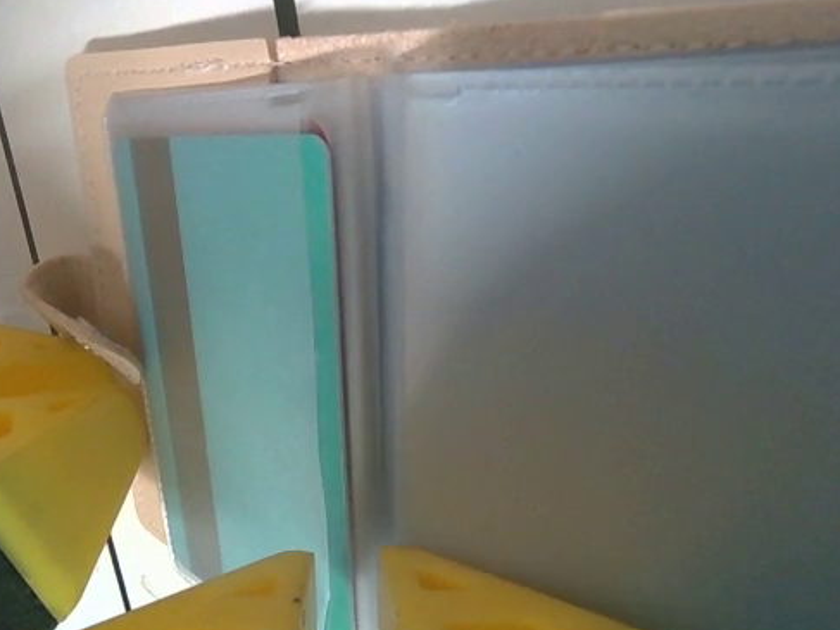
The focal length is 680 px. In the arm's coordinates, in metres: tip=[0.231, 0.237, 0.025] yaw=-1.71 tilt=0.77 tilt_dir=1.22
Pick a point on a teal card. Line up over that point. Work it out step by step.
Teal card: at (238, 342)
Going straight down, the gripper lands at: (385, 556)
Gap right in the picture: about -0.027 m
Gap up in the picture: about 0.028 m
Picture right, in the arm's axes = (cos(yaw), sin(yaw)) = (cos(-1.71), sin(-1.71)) = (-0.139, -0.990)
Picture up, in the arm's axes = (-sin(yaw), cos(yaw)) = (0.990, -0.139)
Move = gap right * picture right + gap up * picture up = -0.027 * (-0.139, -0.990) + 0.028 * (0.990, -0.139) = (0.031, 0.023) m
Target = tip + move = (0.231, 0.237) + (0.031, 0.023) = (0.262, 0.260) m
Distance to move = sqrt(0.031^2 + 0.023^2) = 0.039 m
Lined up already (within 0.02 m)? 0.039 >= 0.02, so no
